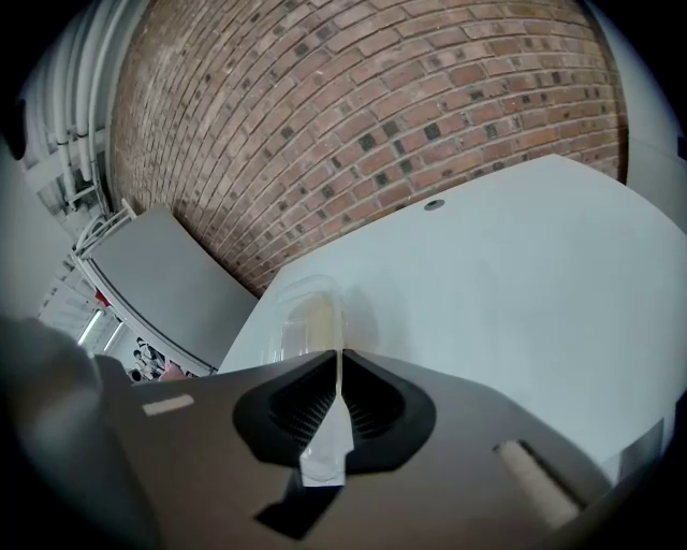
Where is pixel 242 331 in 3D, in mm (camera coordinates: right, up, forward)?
(-391, -233, 553)

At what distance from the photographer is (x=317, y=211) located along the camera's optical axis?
0.58m

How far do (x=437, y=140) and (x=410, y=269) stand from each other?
0.40 m

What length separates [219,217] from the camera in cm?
68.7

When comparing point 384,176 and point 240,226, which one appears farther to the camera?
point 240,226

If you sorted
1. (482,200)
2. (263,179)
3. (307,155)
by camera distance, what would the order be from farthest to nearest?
(263,179)
(307,155)
(482,200)

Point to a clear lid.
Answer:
(303, 317)

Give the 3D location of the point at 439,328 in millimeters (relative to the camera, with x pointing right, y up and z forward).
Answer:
(131, -76, 193)

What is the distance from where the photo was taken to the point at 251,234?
725mm

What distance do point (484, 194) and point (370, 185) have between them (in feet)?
1.08

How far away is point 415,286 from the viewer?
0.27 metres

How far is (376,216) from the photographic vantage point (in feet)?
1.80

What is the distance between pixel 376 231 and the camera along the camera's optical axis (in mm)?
489

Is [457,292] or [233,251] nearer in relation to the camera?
[457,292]

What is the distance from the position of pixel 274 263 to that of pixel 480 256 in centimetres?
85.4

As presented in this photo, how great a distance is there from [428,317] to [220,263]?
47.80 inches

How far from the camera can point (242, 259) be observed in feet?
2.85

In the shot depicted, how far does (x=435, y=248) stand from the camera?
11.61 inches
